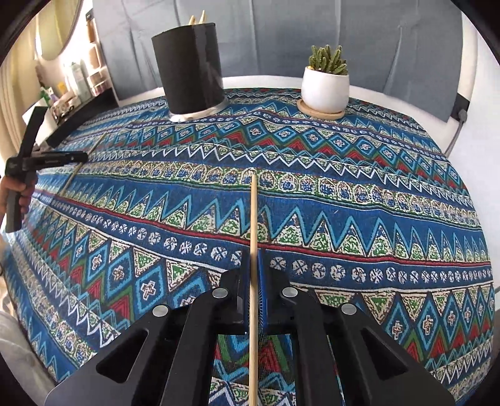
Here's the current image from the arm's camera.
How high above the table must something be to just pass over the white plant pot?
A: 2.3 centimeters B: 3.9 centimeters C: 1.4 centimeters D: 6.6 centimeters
D

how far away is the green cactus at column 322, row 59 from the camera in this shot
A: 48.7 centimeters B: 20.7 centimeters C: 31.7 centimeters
B

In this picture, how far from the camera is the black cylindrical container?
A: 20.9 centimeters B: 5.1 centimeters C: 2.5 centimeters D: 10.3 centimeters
A

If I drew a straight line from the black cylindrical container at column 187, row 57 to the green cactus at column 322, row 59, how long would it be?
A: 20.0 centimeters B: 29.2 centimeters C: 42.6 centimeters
A

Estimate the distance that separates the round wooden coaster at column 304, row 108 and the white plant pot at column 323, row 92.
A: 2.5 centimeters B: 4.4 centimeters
B

